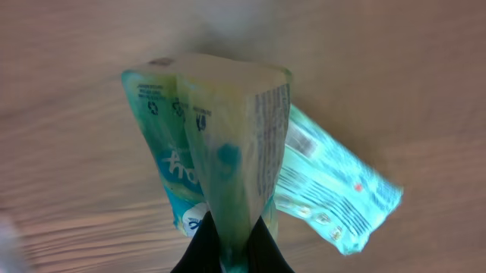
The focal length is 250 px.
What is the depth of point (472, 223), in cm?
24.4
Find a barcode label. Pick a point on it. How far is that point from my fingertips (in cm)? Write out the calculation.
Where the fingertips would meet: pixel (240, 225), depth ≈ 9.5 cm
Barcode label: pixel (299, 140), depth ≈ 17.8 cm
Ahead = object depth - fingertip depth = 17.8 - 9.5 = 8.3 cm
Right of the fingertips ≈ 4.3 cm
Down from the fingertips ≈ -3.1 cm
Straight-line distance = √(ahead² + right² + down²) = √(8.3² + 4.3² + (-3.1)²) = 9.8 cm
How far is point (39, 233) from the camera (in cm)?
20.2
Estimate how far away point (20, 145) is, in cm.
17.7
